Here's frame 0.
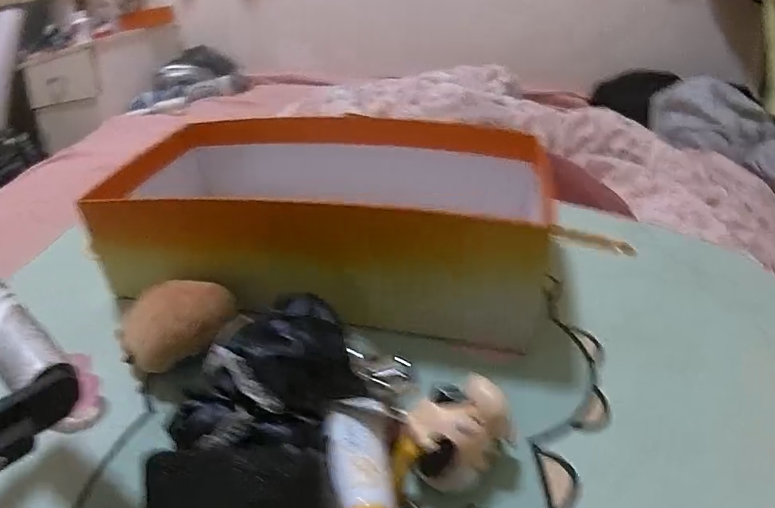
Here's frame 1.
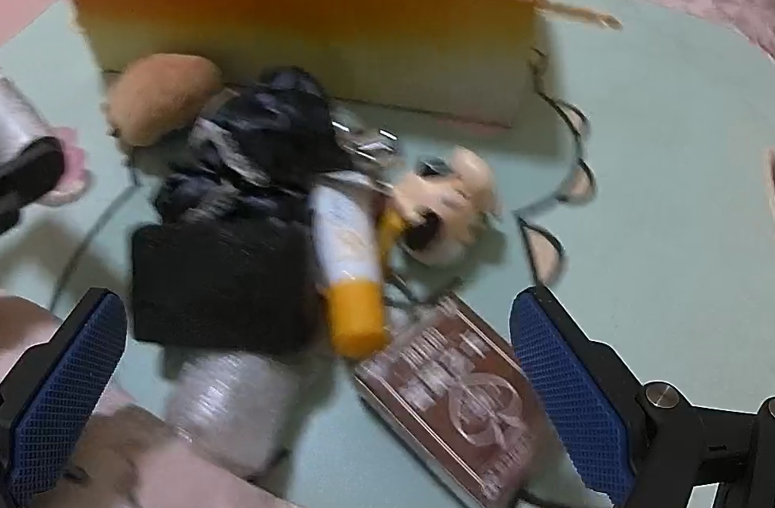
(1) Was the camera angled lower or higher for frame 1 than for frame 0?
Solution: Lower.
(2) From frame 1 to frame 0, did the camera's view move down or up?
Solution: Up.
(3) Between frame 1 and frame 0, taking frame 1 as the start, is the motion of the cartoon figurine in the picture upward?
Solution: No.
